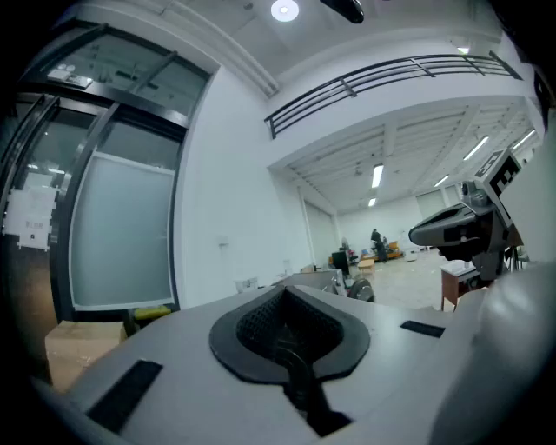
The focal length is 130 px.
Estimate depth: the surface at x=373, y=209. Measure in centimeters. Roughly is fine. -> The surface at x=373, y=209 sits about 516 cm away.
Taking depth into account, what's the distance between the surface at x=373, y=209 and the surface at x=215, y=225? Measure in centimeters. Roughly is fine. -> Looks like 624 cm.
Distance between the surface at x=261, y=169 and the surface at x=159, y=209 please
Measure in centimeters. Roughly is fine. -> The distance is about 142 cm.
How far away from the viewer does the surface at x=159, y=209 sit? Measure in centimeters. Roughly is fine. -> The surface at x=159, y=209 sits about 95 cm away.
